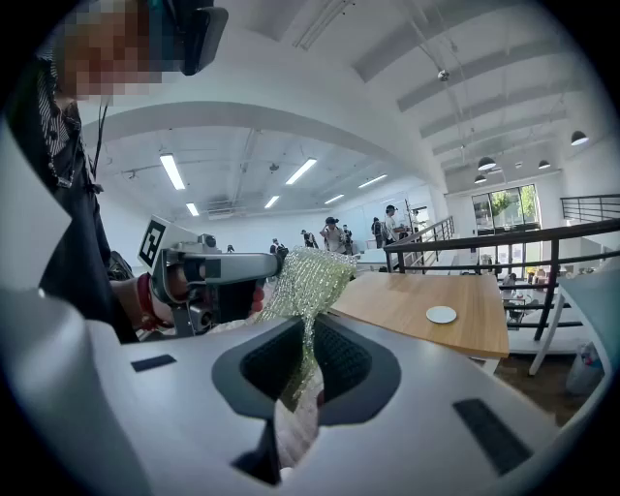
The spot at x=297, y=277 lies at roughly 12.3cm from the camera.
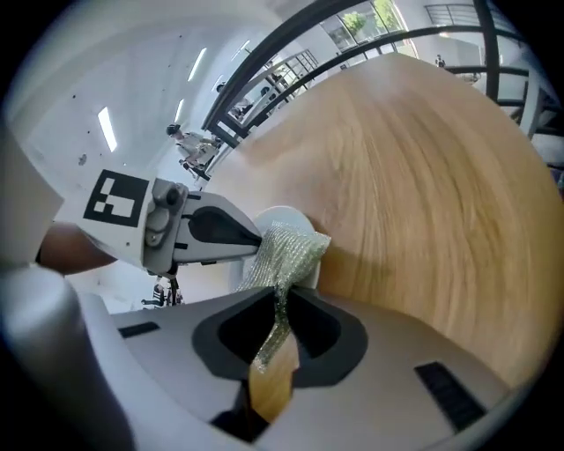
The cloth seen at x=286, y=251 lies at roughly 12.0cm from the camera.
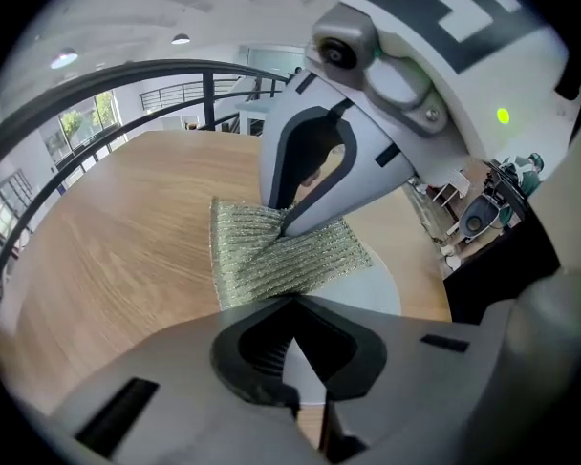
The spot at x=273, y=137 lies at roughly 11.0cm from the camera.
